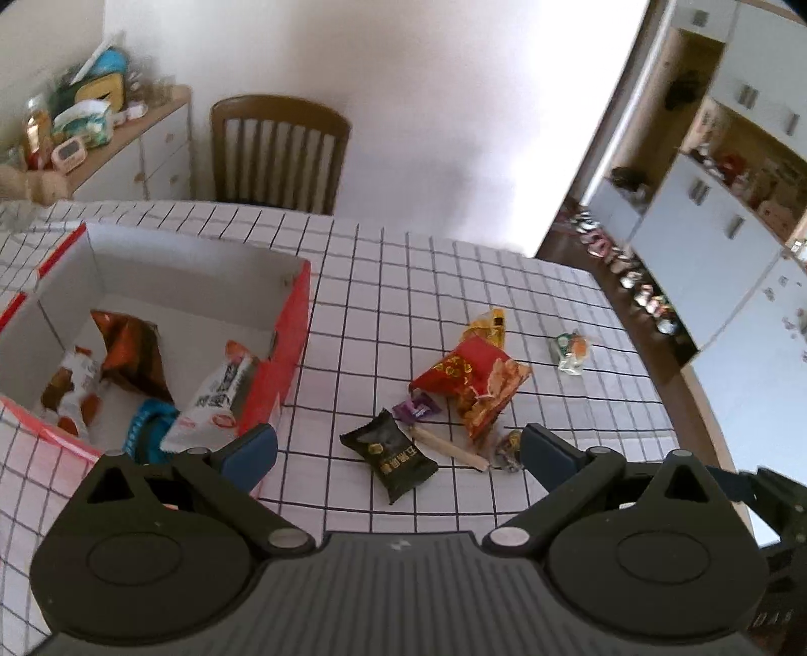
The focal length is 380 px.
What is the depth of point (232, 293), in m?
0.345
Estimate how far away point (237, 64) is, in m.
0.785
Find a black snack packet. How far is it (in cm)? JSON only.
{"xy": [399, 463], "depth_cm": 29.5}
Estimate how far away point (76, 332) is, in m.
0.306
